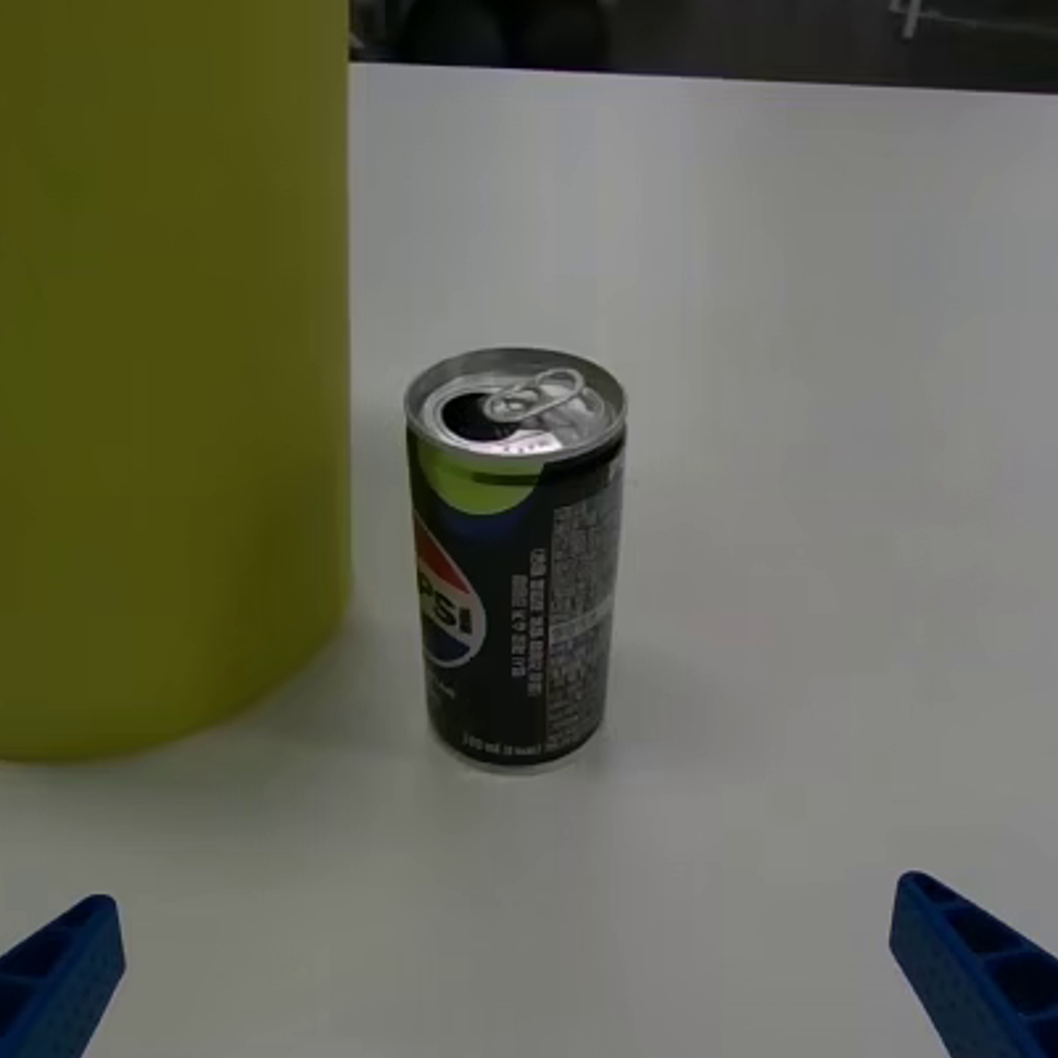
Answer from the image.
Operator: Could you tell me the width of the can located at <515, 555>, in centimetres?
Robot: 5.0 centimetres
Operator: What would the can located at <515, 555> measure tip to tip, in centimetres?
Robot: 11.1 centimetres
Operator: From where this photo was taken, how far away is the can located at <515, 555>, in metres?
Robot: 0.239 metres
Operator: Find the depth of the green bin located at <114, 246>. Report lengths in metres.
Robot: 0.206 metres
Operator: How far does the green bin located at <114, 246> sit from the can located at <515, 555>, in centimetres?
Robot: 10.6 centimetres
